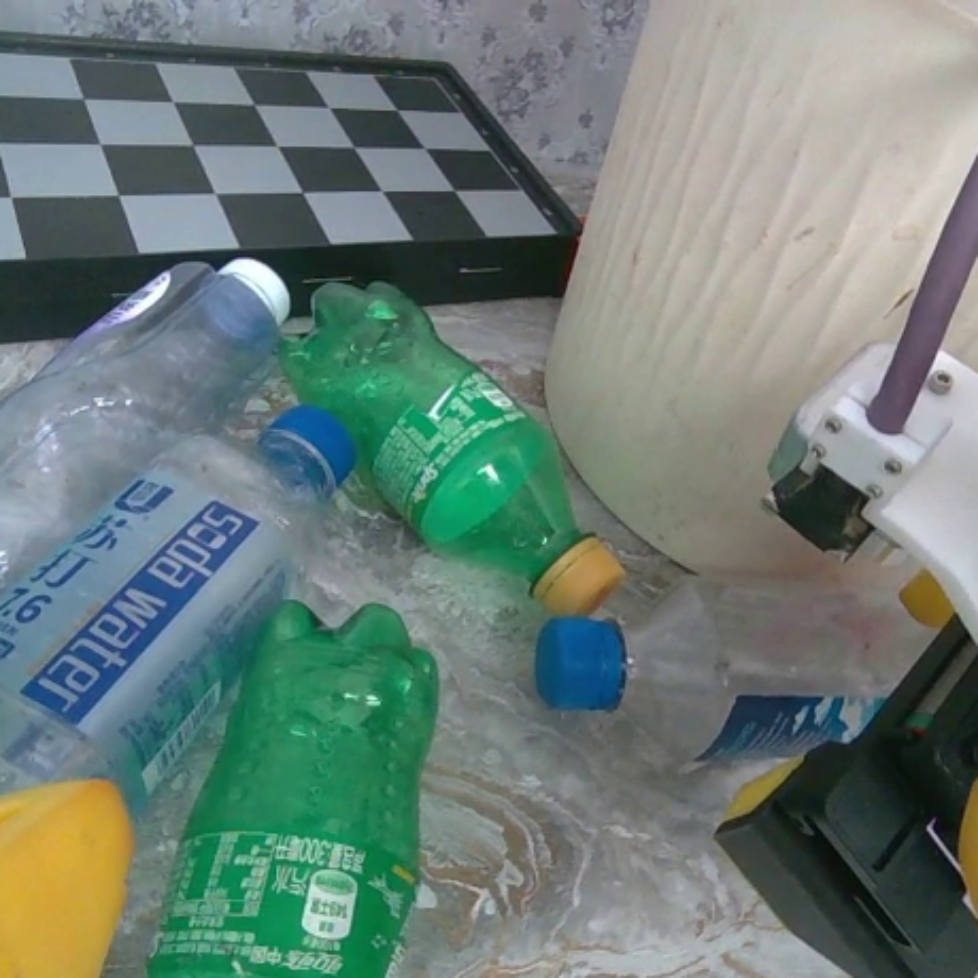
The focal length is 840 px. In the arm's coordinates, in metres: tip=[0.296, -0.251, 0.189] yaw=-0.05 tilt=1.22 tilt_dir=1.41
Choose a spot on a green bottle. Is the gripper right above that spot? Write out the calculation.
Green bottle: at (290, 902)
Going straight down, the gripper lands: below the image
Offset right in the image ≈ -0.023 m
Offset up in the image ≈ 0.023 m
Image right, in the arm's axes = (cos(yaw), sin(yaw)) = (cos(-0.05), sin(-0.05)) = (0.999, -0.050)
Image up, in the arm's axes = (-sin(yaw), cos(yaw)) = (0.050, 0.999)
Move = offset right × image right + offset up × image up = -0.023 × (0.999, -0.050) + 0.023 × (0.050, 0.999) = (-0.022, 0.024) m
Goal = tip + move = (0.296, -0.251) + (-0.022, 0.024) = (0.274, -0.227) m
Distance to move = √((-0.022)² + 0.024²) = 0.033 m
Lined up (within 0.02 m)? 0.033 ≥ 0.02, so no
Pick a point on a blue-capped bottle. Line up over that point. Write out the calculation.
Blue-capped bottle: at (90, 670)
Going straight down, the gripper lands: below the image
Offset right in the image ≈ -0.081 m
Offset up in the image ≈ 0.072 m
Image right, in the arm's axes = (cos(yaw), sin(yaw)) = (cos(-0.05), sin(-0.05)) = (0.999, -0.050)
Image up, in the arm's axes = (-sin(yaw), cos(yaw)) = (0.050, 0.999)
Move = offset right × image right + offset up × image up = -0.081 × (0.999, -0.050) + 0.072 × (0.050, 0.999) = (-0.077, 0.076) m
Goal = tip + move = (0.296, -0.251) + (-0.077, 0.076) = (0.219, -0.175) m
Distance to move = √((-0.077)² + 0.076²) = 0.108 m
Already lined up (within 0.02 m)? 0.108 ≥ 0.02, so no
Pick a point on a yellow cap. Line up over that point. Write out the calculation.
Yellow cap: at (583, 579)
Going straight down, the gripper lands: below the image
Offset right in the image ≈ 0.054 m
Offset up in the image ≈ 0.142 m
Image right, in the arm's axes = (cos(yaw), sin(yaw)) = (cos(-0.05), sin(-0.05)) = (0.999, -0.050)
Image up, in the arm's axes = (-sin(yaw), cos(yaw)) = (0.050, 0.999)
Move = offset right × image right + offset up × image up = 0.054 × (0.999, -0.050) + 0.142 × (0.050, 0.999) = (0.061, 0.139) m
Goal = tip + move = (0.296, -0.251) + (0.061, 0.139) = (0.357, -0.112) m
Distance to move = √(0.061² + 0.139²) = 0.152 m
Already lined up (within 0.02 m)? 0.152 ≥ 0.02, so no
